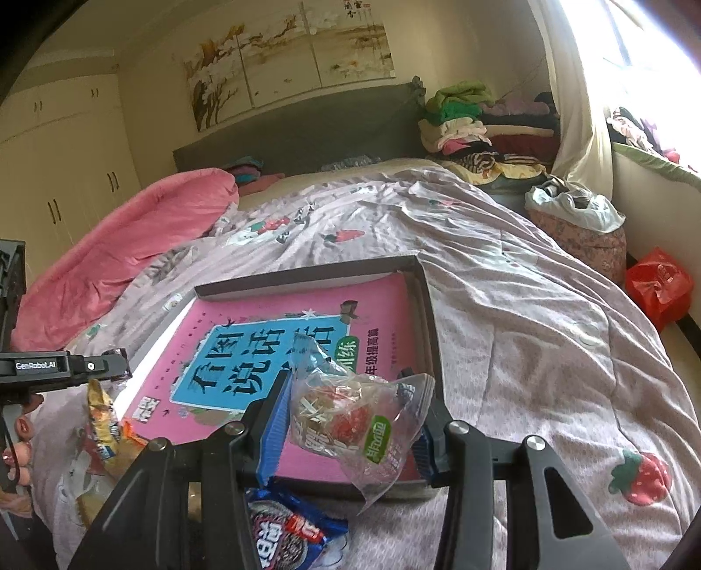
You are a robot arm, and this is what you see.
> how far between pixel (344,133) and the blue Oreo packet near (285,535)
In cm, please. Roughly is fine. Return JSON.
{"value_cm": 210}
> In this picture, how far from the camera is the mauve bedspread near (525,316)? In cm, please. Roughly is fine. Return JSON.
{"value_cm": 19}
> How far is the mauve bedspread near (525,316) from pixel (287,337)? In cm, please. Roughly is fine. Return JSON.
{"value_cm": 21}
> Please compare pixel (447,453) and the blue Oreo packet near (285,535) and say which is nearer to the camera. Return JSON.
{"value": "pixel (447,453)"}
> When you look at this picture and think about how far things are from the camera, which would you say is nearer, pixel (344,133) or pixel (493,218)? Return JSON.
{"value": "pixel (493,218)"}
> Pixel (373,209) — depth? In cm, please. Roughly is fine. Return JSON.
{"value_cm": 58}
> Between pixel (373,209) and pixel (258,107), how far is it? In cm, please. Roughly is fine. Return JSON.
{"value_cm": 199}
